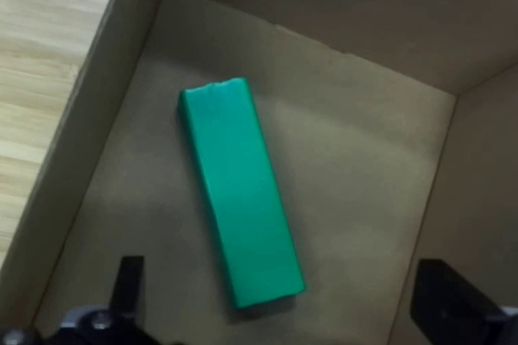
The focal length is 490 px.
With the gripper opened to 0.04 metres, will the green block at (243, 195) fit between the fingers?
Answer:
Yes.
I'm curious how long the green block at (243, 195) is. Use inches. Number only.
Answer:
3.5
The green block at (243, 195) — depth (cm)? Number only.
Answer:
19.3
